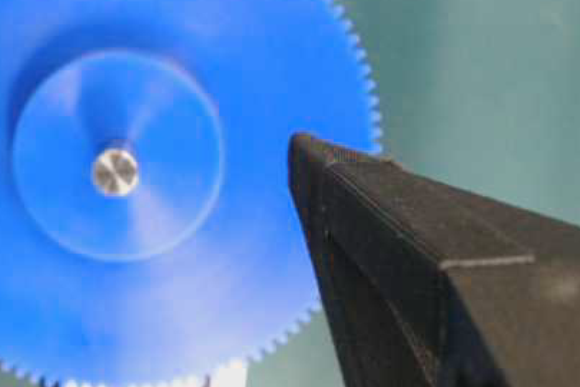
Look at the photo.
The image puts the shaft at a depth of 9 inches.
